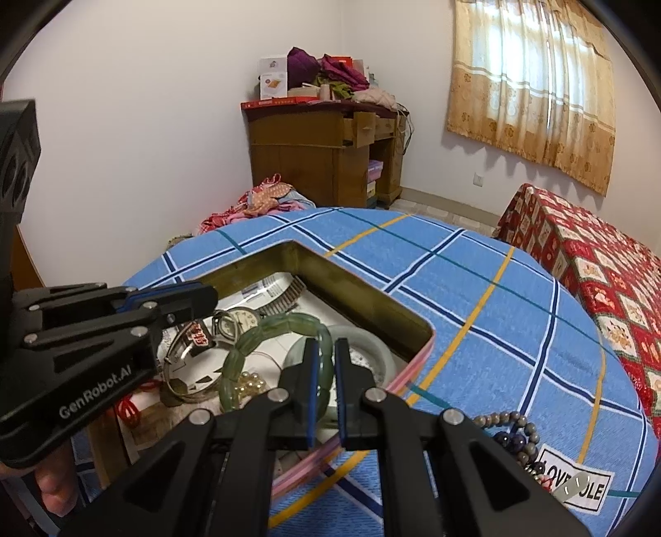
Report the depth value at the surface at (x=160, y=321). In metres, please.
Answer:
0.098 m.
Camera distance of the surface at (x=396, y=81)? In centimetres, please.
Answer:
149.7 cm.
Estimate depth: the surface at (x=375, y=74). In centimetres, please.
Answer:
153.1 cm.
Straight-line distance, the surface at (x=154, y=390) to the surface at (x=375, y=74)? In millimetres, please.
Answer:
2330 mm.
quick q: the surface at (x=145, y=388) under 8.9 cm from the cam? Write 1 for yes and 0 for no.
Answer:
0
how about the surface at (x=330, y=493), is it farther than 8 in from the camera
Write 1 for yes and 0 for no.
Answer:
0
